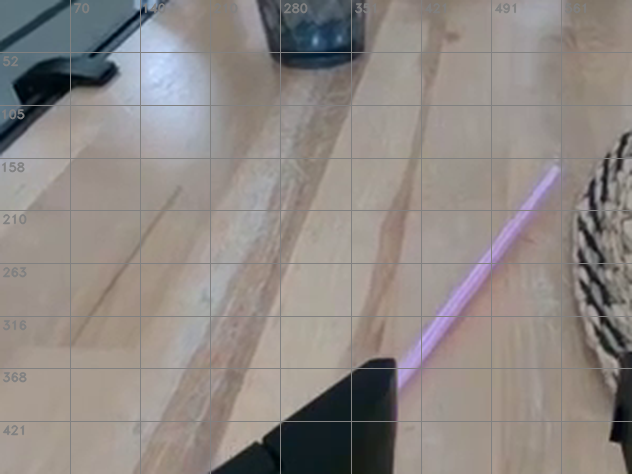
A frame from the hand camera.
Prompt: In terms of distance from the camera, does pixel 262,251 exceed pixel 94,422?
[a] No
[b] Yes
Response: [b]

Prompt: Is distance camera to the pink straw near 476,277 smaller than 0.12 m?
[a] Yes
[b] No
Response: [b]

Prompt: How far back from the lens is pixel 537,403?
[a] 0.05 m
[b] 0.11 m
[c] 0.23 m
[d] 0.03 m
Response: [c]

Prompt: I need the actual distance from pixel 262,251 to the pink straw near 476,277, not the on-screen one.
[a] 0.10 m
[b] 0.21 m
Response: [a]

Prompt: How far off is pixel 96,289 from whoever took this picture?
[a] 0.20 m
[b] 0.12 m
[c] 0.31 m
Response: [c]

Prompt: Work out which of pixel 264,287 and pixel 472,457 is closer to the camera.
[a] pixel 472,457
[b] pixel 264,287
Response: [a]

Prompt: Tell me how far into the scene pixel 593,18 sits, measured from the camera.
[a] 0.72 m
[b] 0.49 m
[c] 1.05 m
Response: [b]

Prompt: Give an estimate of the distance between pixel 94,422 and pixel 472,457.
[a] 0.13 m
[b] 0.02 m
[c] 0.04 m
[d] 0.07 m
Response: [a]

